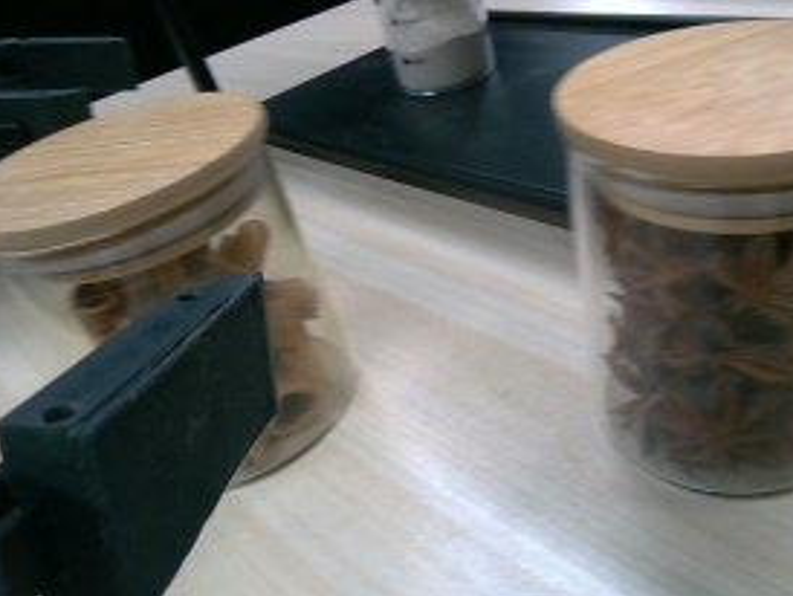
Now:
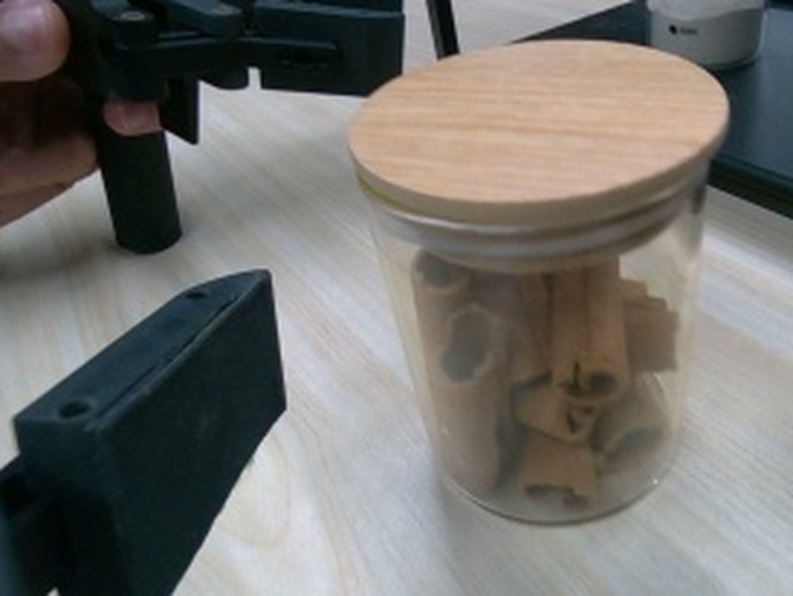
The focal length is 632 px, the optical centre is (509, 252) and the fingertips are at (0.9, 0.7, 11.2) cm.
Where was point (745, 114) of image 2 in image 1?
[472, 126]
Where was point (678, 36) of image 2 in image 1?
[412, 66]
